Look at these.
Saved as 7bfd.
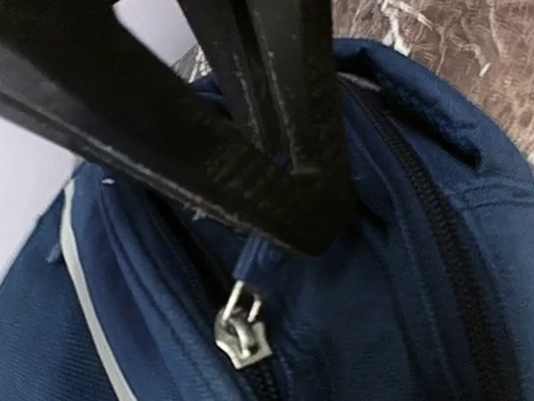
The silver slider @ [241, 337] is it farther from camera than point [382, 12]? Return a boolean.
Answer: False
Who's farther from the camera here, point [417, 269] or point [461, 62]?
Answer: Point [461, 62].
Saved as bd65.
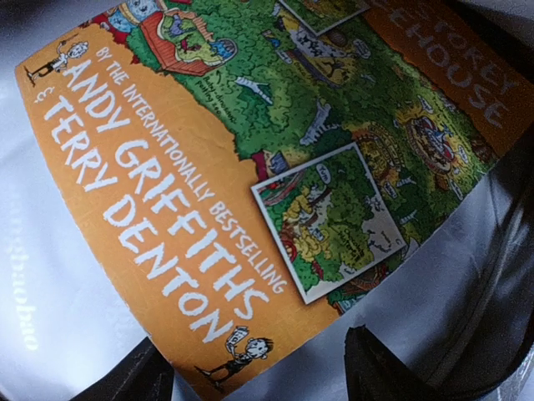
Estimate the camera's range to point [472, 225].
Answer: About 127 millimeters.
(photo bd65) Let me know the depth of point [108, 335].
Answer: About 91 millimeters.
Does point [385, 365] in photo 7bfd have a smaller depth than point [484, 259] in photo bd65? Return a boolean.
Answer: True
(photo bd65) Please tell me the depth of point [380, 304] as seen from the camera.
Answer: About 113 millimeters.
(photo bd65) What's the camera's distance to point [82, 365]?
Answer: About 86 millimeters.
